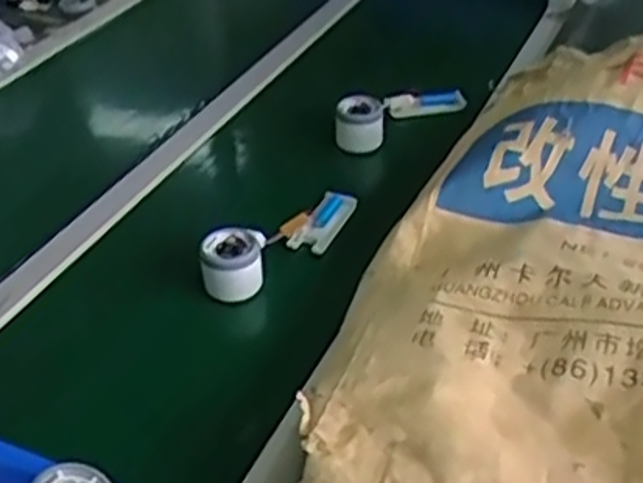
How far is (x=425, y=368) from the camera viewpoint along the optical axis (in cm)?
65.9

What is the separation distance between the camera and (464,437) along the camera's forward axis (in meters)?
0.617

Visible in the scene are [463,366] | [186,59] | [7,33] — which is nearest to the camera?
[463,366]

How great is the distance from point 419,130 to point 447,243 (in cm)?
37.4

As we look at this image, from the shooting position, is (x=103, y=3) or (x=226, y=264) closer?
(x=226, y=264)

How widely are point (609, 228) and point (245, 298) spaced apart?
0.356m

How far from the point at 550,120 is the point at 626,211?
11.3 cm

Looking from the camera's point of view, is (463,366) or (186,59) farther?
(186,59)

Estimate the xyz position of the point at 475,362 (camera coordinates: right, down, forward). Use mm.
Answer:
(117, 91, 672)

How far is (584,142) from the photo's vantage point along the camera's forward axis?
858 millimetres

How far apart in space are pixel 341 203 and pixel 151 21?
1026 millimetres

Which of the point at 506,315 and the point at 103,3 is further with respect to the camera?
the point at 103,3

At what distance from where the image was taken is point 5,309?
2.932 ft

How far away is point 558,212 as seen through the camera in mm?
865

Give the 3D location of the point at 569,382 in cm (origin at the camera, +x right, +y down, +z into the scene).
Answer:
(18.2, 10.4, 65.1)

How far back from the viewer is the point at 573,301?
70.4 cm

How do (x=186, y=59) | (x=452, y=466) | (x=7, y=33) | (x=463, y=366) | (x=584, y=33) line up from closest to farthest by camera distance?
(x=452, y=466), (x=463, y=366), (x=7, y=33), (x=584, y=33), (x=186, y=59)

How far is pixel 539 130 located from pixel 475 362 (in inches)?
11.18

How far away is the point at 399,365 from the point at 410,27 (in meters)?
0.923

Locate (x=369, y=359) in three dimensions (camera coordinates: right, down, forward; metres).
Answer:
(0.038, 0.093, 0.703)

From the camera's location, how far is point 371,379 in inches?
26.75

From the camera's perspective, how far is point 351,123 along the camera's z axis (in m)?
1.080

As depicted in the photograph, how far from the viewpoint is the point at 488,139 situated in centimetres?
88.6
